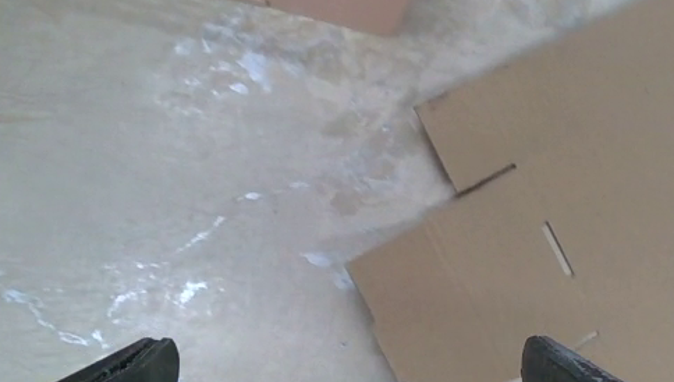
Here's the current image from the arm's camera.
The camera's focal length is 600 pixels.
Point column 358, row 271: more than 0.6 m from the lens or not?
no
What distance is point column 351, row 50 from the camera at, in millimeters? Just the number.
305
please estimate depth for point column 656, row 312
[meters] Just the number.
0.289
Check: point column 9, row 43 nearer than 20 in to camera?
yes
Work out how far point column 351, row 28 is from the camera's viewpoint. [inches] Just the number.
12.1
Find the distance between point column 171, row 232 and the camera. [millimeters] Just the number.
279
